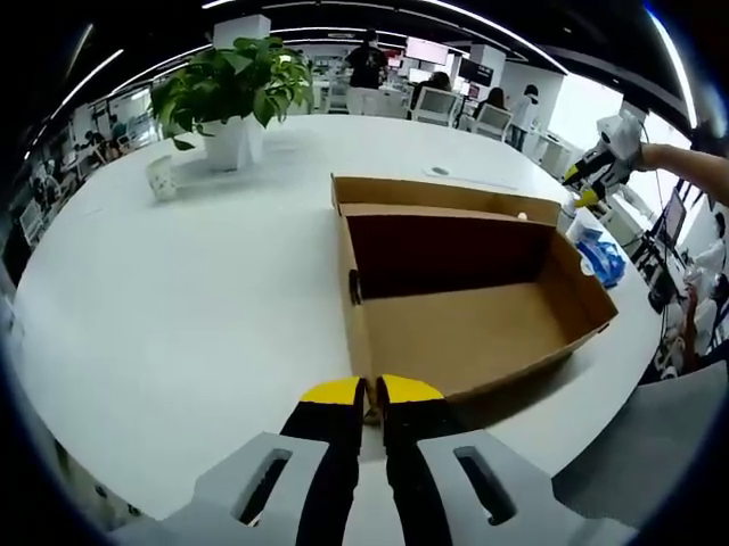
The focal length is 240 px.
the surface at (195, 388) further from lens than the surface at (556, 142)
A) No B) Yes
A) No
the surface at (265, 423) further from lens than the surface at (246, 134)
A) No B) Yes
A) No
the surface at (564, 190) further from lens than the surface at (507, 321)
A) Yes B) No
A) Yes
